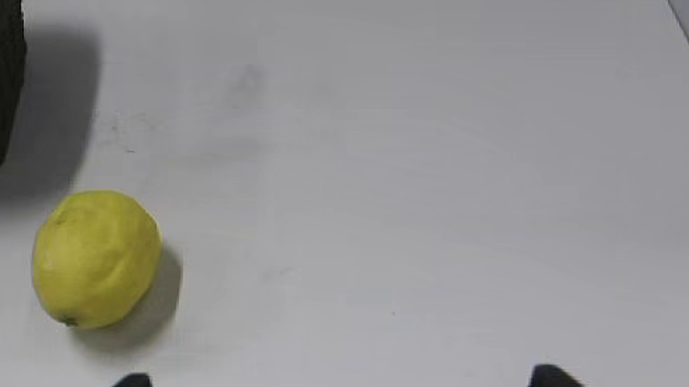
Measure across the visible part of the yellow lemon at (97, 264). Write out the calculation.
True size ≈ 7.8 cm
Opposite edges: (97, 190), (97, 327)
Apparent size = 327 - 190 = 137 px
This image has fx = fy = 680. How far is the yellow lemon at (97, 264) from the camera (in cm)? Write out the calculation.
Distance = focal length * true size / apparent size = 680 * 7.8 / 137 = 38.7 cm
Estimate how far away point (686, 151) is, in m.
0.456
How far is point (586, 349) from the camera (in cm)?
38.2
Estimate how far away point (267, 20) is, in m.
0.582
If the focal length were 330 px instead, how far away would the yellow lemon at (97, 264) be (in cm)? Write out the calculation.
Distance = focal length * true size / apparent size = 330 * 7.8 / 137 = 18.8 cm
